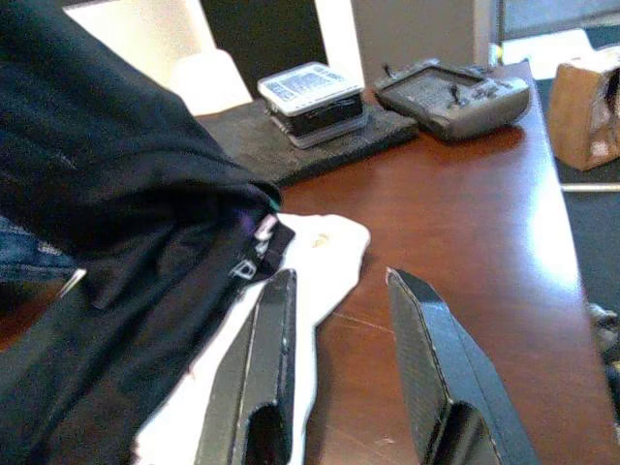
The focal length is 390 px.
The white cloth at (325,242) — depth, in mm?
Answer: about 280 millimetres
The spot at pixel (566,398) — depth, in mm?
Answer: about 171 millimetres
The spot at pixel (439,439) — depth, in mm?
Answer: about 68 millimetres
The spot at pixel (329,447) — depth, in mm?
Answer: about 180 millimetres
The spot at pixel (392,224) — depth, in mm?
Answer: about 309 millimetres
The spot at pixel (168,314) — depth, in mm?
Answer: about 196 millimetres
